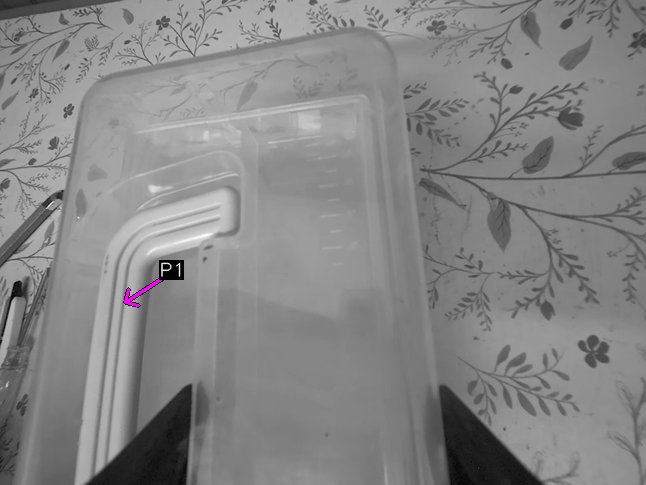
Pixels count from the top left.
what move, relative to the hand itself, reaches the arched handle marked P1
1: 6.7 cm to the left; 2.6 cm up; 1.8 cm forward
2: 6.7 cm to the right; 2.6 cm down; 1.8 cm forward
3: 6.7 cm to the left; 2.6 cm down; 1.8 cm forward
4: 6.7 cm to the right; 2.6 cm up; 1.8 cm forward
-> 1
